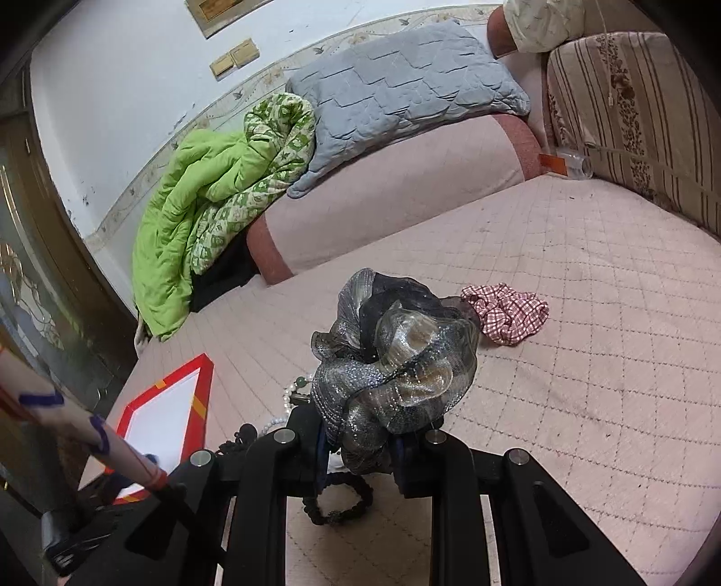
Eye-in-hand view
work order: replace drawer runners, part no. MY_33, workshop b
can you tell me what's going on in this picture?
a gripper is holding a shiny grey and black scrunchie over a pale pink quilted surface, with a few hair ties and beaded bands, some cushions and a green blanket around it.
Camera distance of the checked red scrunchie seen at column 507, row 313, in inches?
9.1
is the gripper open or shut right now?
it's partly open, with its jaws apart around the shiny scrunchie.
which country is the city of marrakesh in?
morocco
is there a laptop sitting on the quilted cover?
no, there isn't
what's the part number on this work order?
MY_33
